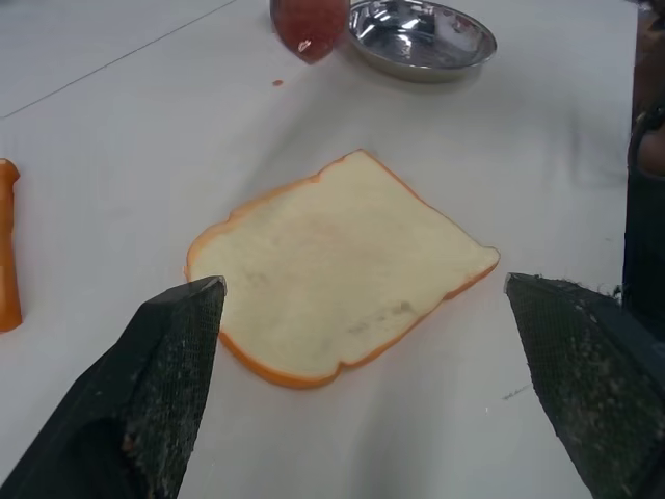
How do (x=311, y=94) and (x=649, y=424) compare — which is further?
(x=311, y=94)

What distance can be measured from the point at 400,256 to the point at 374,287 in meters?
0.025

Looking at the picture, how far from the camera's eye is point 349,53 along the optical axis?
0.375 m

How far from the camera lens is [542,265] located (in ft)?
0.774

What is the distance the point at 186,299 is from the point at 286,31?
0.368 m

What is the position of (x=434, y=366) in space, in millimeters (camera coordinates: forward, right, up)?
(191, 49, -52)

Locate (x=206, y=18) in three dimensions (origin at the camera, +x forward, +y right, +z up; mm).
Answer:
(389, -118, 227)

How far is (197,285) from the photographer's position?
0.091 metres

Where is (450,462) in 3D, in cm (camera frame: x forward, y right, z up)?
(16.5, 4.9, -8.4)

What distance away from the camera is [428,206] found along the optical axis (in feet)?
0.787

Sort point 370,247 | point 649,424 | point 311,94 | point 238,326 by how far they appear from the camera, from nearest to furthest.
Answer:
point 649,424 → point 238,326 → point 370,247 → point 311,94

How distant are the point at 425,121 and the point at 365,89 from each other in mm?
59

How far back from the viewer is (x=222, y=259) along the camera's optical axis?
0.664 feet

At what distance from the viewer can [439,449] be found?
0.168 metres

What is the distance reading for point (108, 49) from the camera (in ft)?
1.096

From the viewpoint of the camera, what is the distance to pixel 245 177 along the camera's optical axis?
0.841 ft

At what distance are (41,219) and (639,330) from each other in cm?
25.8

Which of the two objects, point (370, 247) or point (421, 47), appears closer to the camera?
point (370, 247)

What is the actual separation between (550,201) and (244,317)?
0.215m

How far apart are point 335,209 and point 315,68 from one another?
183 mm

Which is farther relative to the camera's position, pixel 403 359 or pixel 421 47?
pixel 421 47

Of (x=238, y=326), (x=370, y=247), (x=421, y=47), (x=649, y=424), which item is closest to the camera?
(x=649, y=424)

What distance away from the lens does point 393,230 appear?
0.225m
